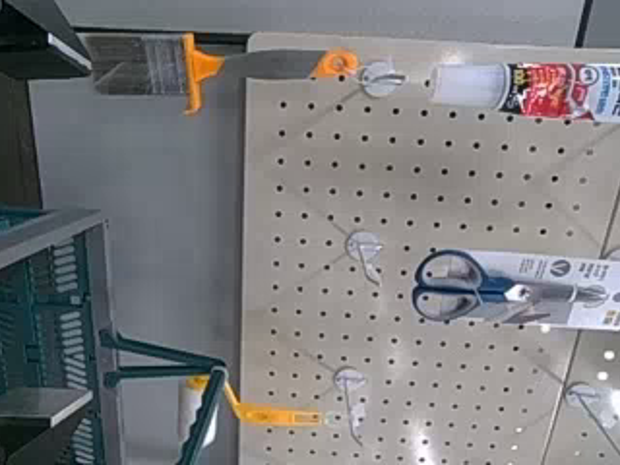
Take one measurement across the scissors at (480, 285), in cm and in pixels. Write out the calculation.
Physical size ≈ 16.2 cm
Endpoints: (417, 284), (595, 289)
Apparent size = √((595 − 417)² + (289 − 284)²) = 178 px
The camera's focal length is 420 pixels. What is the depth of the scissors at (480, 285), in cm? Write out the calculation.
Depth = focal length × physical size / apparent size = 420 × 16.2 / 178 = 38.2 cm
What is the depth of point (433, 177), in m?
0.446
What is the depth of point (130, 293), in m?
0.545
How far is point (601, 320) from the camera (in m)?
0.393
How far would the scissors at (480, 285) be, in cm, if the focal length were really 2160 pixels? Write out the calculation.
Depth = focal length × physical size / apparent size = 2160 × 16.2 / 178 = 196.6 cm
